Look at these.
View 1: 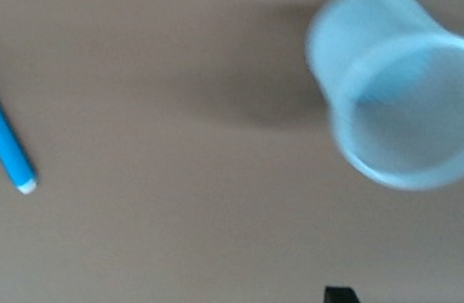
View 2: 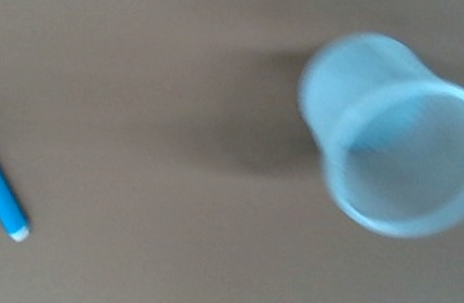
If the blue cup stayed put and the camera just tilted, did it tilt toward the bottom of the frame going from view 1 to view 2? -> No
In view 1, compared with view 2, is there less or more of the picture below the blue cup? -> More
